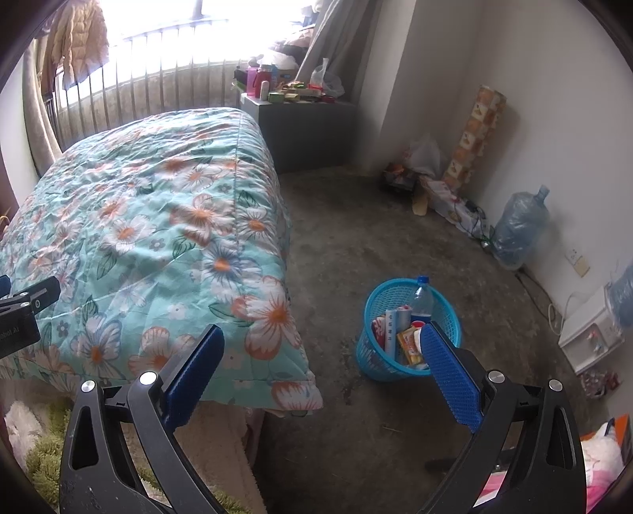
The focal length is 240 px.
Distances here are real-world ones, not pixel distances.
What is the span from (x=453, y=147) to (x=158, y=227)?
1755 mm

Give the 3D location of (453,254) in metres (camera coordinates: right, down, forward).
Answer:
(0.622, -0.027, 1.048)

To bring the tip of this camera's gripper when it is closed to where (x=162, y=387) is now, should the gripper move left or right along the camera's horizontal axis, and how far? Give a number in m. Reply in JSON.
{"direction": "left", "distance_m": 0.056}

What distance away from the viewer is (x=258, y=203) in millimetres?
278

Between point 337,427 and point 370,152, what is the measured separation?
1.36 metres

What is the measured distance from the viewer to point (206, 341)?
0.302 feet

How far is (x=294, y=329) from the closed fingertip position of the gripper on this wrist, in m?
0.09

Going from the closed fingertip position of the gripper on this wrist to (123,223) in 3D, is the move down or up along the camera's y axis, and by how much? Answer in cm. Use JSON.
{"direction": "up", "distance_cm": 8.0}

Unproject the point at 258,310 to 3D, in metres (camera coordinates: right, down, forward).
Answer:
(-0.054, 0.041, 0.193)

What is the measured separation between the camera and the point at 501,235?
1.05 m

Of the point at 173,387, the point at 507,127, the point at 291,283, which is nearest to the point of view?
the point at 173,387

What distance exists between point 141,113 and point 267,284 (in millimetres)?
2528

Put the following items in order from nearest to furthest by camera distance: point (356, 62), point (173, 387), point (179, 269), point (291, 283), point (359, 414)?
1. point (173, 387)
2. point (179, 269)
3. point (359, 414)
4. point (291, 283)
5. point (356, 62)

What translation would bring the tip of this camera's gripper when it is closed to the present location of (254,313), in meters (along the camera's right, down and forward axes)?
(-0.057, 0.007, 0.061)

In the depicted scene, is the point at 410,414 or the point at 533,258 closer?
the point at 410,414

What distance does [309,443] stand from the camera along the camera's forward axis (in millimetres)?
492

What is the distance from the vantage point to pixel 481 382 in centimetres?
6.3

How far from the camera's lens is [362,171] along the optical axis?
55.85 inches

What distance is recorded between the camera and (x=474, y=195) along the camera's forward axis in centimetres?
133.6

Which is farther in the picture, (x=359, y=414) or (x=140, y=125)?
(x=359, y=414)

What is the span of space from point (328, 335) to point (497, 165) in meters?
1.38

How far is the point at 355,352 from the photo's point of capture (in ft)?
2.22

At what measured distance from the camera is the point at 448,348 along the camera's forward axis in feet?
0.28

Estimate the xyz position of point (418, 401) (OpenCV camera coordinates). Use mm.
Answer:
(281, 415, 594)

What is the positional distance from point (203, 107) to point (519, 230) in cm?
266.5

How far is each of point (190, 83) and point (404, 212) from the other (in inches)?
85.86
